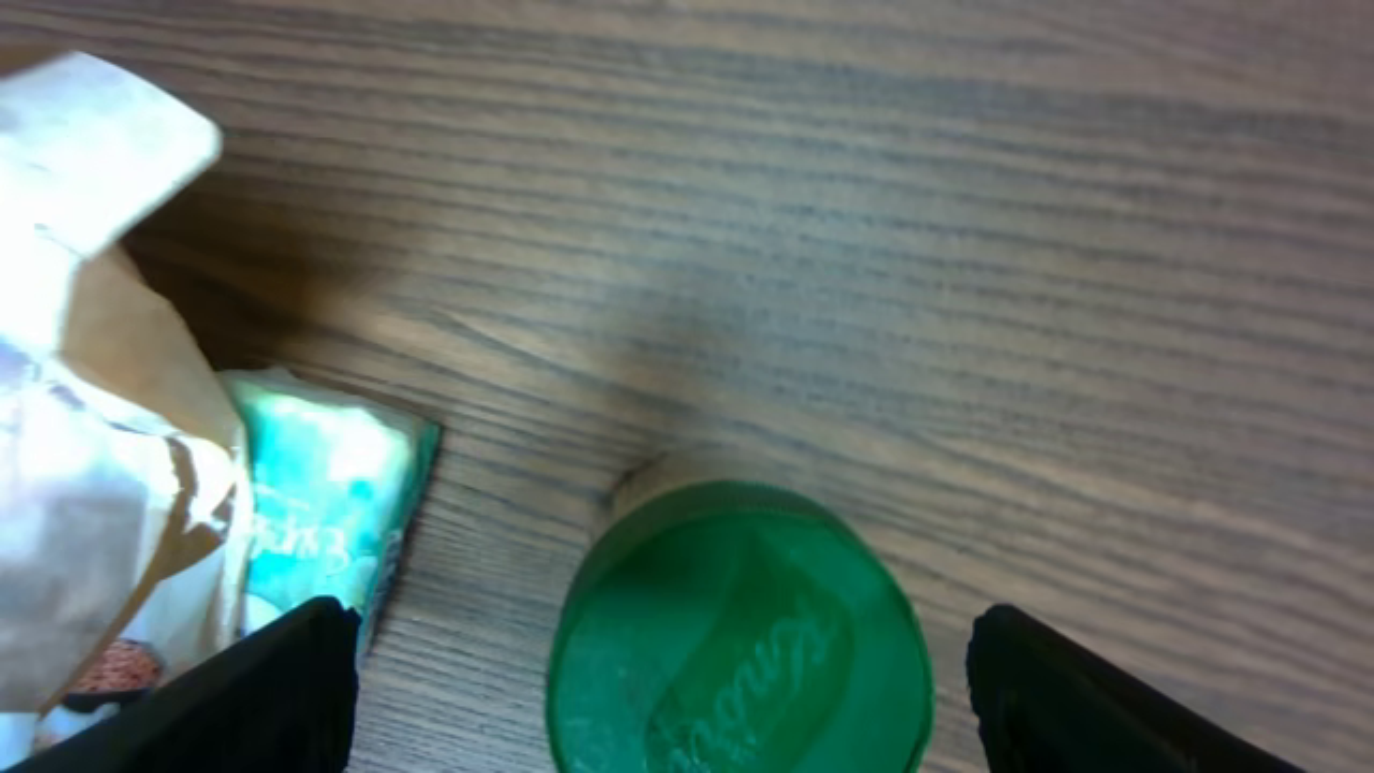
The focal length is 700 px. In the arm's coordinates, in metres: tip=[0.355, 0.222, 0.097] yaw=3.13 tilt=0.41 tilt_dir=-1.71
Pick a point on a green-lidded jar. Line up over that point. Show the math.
Green-lidded jar: pixel (741, 664)
Spot straight below the gripper: (674, 603)
Offset right in the image ≈ 0.010 m
Offset up in the image ≈ -0.010 m
Image right, in the arm's axes = (cos(yaw), sin(yaw)) = (cos(3.13), sin(3.13)) = (-1.000, 0.012)
Image up, in the arm's axes = (-sin(yaw), cos(yaw)) = (-0.012, -1.000)
Move = offset right × image right + offset up × image up = 0.010 × (-1.000, 0.012) + (-0.010) × (-0.012, -1.000) = (-0.010, 0.010) m
Target = tip + move = (0.355, 0.222) + (-0.010, 0.010) = (0.345, 0.232) m
Length of the move = √((-0.010)² + 0.010²) = 0.014 m
Lined up before the move (within 0.02 m)? 0.014 < 0.02, so yes
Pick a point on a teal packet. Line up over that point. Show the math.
Teal packet: pixel (340, 449)
Spot straight below the gripper: (674, 603)
Offset right in the image ≈ -0.078 m
Offset up in the image ≈ 0.017 m
Image right, in the arm's axes = (cos(yaw), sin(yaw)) = (cos(3.13), sin(3.13)) = (-1.000, 0.012)
Image up, in the arm's axes = (-sin(yaw), cos(yaw)) = (-0.012, -1.000)
Move = offset right × image right + offset up × image up = -0.078 × (-1.000, 0.012) + 0.017 × (-0.012, -1.000) = (0.078, -0.018) m
Target = tip + move = (0.355, 0.222) + (0.078, -0.018) = (0.433, 0.204) m
Length of the move = √(0.078² + (-0.018)²) = 0.080 m
Lined up before the move (within 0.02 m)? 0.080 ≥ 0.02, so no
